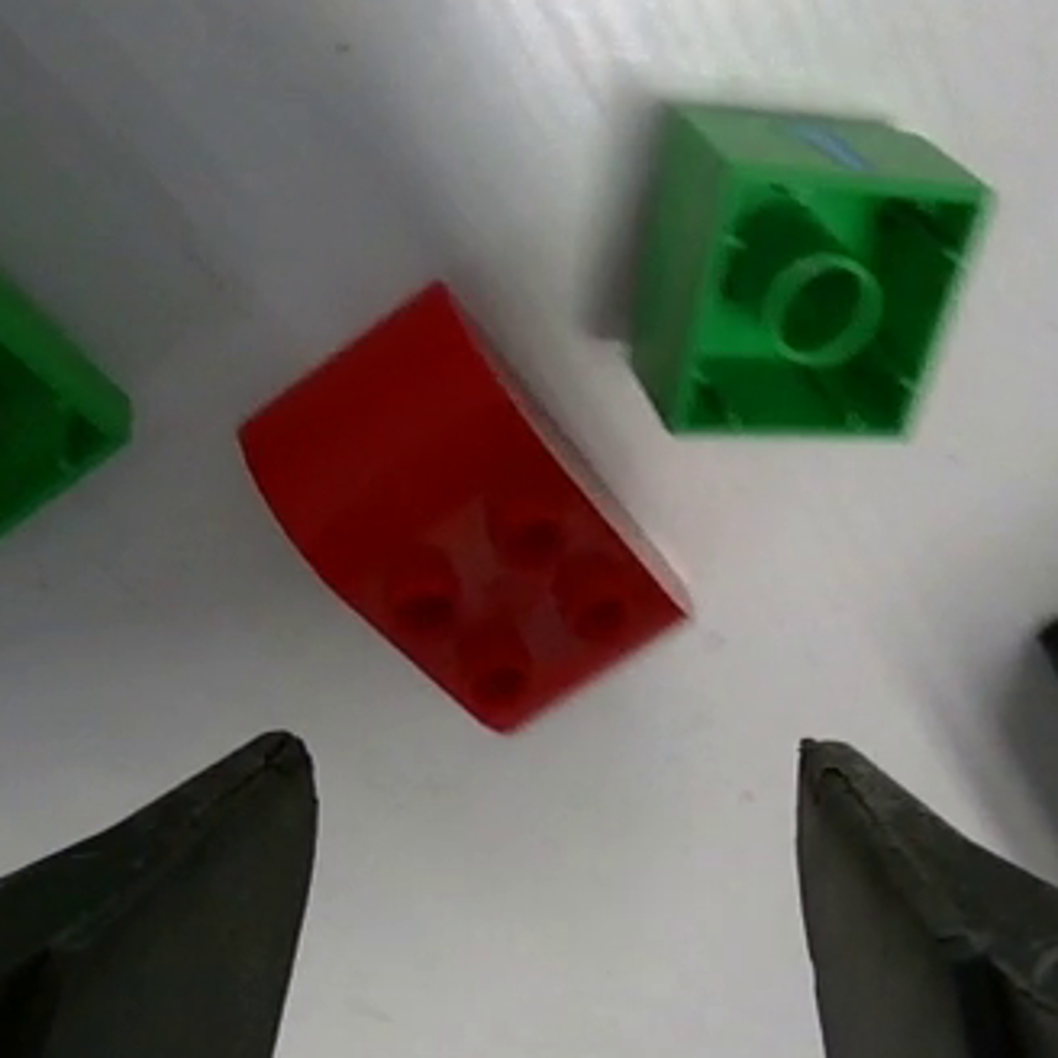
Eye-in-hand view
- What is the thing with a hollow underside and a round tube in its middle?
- A green toy building brick.
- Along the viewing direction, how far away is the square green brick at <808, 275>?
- 14.4 cm
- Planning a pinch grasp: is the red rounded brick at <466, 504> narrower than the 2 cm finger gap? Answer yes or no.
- no
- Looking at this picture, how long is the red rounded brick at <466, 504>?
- 5.5 cm
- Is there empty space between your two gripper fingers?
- Yes, the surface between my fingers is clear.
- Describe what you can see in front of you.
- I see toy building bricks lying on a pale surface: a red one with a curved slope and studs near the middle, a green one turned to show its hollow underside at the upper right, and part of another green one at the left edge. My two dark gripper fingers reach in from the bottom corners, and a bit of something dark shows at the right edge.
